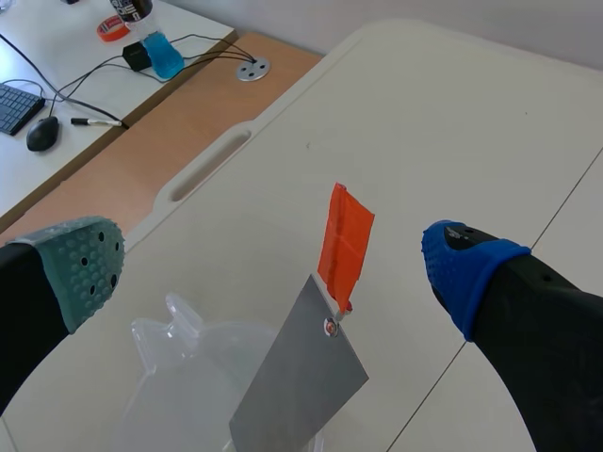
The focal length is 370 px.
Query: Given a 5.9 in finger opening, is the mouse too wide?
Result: Nope.
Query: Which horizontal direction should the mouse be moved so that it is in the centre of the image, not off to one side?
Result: right
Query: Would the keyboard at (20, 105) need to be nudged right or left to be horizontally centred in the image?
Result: right
